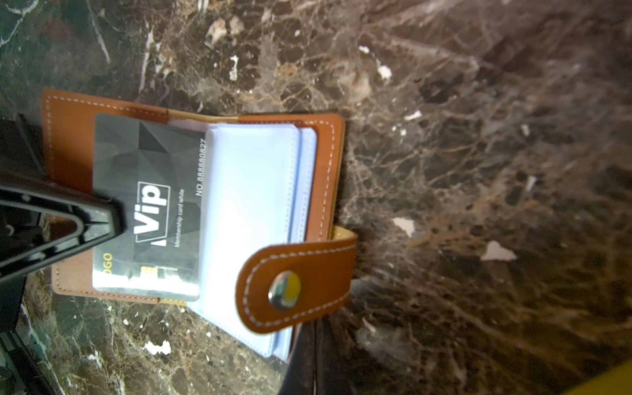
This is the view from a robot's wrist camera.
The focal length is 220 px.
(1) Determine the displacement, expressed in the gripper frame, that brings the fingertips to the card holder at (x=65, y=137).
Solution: Head 13 centimetres to the left, 7 centimetres up and 6 centimetres forward.
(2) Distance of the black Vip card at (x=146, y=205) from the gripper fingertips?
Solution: About 10 centimetres from the black Vip card at (x=146, y=205).
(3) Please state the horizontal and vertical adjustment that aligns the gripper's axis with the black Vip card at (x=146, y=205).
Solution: The sideways and vertical offset from the gripper's axis to the black Vip card at (x=146, y=205) is 8 centimetres to the left and 4 centimetres up.
